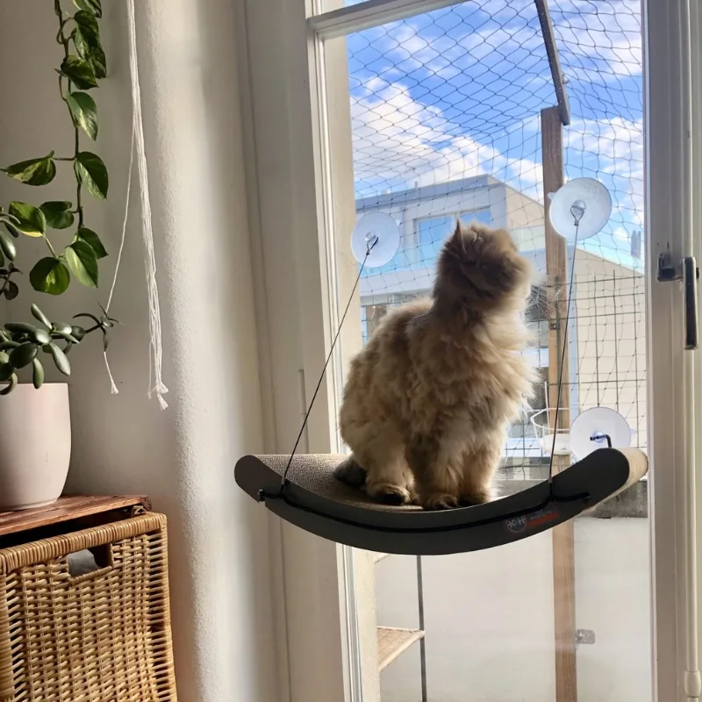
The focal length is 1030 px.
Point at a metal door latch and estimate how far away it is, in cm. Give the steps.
Position in the image: (690, 291)
Endpoints: (669, 254), (697, 347)
Apparent size = √((697 − 669)² + (347 − 254)²) = 97 px
Actual size ≈ 13.3 cm
Depth = focal length × actual size ÷ apparent size = 1030 × 13.3 ÷ 97 = 141.2 cm
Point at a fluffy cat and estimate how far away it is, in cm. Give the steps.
Position in the image: (443, 380)
Endpoints: (393, 501), (504, 230)
Apparent size = √((504 − 393)² + (501 − 230)²) = 293 px
Actual size ≈ 37.8 cm
Depth = focal length × actual size ÷ apparent size = 1030 × 37.8 ÷ 293 = 132.9 cm
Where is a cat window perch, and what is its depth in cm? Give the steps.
Position in the image: (459, 526)
Endpoints: (322, 536), (610, 210)
Apparent size = √((610 − 322)² + (536 − 210)²) = 435 px
Actual size ≈ 54.3 cm
Depth = focal length × actual size ÷ apparent size = 1030 × 54.3 ÷ 435 = 128.6 cm
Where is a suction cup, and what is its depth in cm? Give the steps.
Position in the image: (580, 209)
Endpoints: (557, 232), (603, 185)
Apparent size = √((603 − 557)² + (232 − 185)²) = 66 px
Actual size ≈ 9.0 cm
Depth = focal length × actual size ÷ apparent size = 1030 × 9.0 ÷ 66 = 140.5 cm
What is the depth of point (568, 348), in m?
1.534
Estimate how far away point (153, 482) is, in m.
1.574
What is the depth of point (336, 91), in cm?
167.6
